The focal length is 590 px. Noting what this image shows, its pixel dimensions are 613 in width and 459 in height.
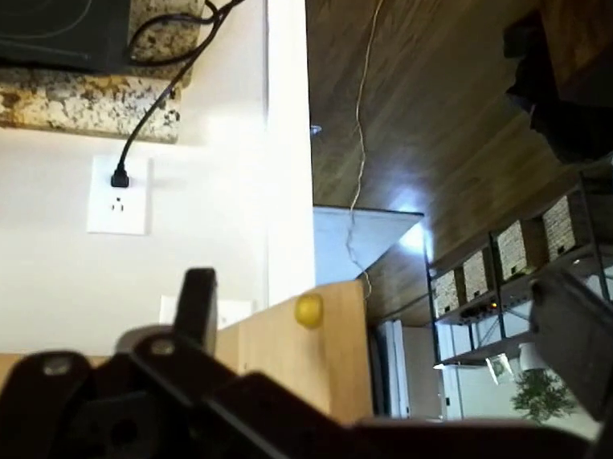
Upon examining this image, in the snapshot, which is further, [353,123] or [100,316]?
[353,123]

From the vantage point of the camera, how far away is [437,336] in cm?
487.8

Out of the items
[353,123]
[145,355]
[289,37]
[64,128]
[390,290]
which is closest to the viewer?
[145,355]

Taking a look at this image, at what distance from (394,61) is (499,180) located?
1.337m

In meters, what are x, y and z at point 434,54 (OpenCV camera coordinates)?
(0.495, -0.682, 2.353)

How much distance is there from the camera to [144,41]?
818mm

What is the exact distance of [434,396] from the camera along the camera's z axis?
4988 millimetres

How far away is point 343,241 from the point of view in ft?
13.815

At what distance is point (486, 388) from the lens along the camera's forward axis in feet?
14.808

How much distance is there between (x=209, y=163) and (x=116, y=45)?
217mm

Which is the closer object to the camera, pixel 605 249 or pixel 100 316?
pixel 100 316

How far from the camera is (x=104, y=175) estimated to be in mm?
830

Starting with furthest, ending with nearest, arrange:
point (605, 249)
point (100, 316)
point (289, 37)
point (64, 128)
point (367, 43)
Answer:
1. point (605, 249)
2. point (367, 43)
3. point (289, 37)
4. point (64, 128)
5. point (100, 316)

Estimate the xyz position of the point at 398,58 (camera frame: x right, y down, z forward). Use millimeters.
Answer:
(359, -673, 2356)

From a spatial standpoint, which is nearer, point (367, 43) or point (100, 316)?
point (100, 316)

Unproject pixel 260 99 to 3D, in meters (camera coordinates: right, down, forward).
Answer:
(-0.075, -0.210, 0.953)

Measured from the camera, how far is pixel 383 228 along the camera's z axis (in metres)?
4.066

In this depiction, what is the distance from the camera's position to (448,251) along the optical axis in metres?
4.560

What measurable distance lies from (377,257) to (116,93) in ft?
12.533

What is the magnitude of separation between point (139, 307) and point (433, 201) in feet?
10.081

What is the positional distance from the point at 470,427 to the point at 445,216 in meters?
3.873

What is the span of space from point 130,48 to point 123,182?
0.615 feet

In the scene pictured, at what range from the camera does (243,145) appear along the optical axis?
912mm
